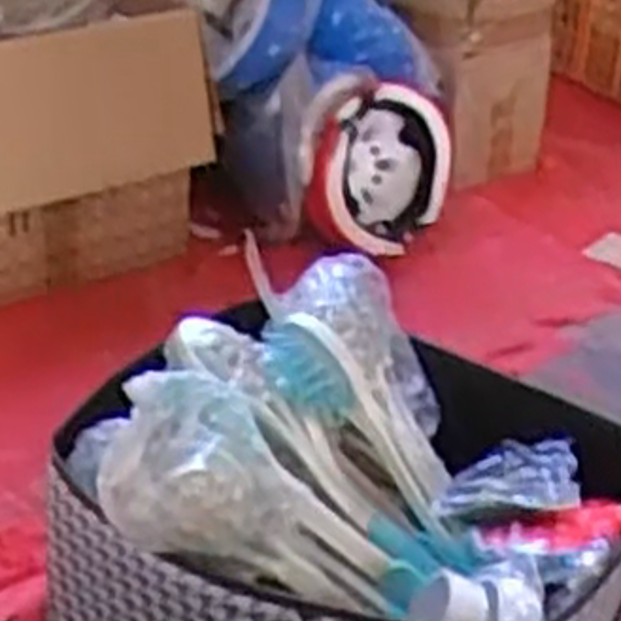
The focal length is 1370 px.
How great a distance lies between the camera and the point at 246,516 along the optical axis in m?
0.921

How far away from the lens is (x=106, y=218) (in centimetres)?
156.0

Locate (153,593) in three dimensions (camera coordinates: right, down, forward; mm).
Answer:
(-108, 196, 956)

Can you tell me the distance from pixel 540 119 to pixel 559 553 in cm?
108.6

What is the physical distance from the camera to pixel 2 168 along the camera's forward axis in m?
1.494

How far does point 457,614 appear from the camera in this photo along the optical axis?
36.96 inches

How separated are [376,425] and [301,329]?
0.326 ft

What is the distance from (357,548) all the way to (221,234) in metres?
0.771

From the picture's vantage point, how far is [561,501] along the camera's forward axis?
1043 mm

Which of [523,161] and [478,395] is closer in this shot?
[478,395]

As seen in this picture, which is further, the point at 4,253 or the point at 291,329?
the point at 4,253

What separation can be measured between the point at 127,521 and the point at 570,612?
0.991 ft

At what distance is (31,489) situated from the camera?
1.248 metres

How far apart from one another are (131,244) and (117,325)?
103mm

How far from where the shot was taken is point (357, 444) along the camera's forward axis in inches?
44.77

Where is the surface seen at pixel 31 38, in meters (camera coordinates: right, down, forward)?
(-0.288, -0.280, 1.403)

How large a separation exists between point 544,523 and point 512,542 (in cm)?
3.5

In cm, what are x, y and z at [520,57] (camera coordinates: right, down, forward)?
(29.0, -35.0, 188.0)

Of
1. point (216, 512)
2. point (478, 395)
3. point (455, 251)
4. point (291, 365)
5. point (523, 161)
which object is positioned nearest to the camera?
point (216, 512)

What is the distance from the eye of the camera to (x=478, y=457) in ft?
3.685

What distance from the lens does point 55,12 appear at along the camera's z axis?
149.0 centimetres

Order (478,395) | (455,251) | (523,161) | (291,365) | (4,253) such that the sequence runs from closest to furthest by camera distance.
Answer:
1. (291,365)
2. (478,395)
3. (4,253)
4. (455,251)
5. (523,161)

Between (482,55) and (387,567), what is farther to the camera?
(482,55)
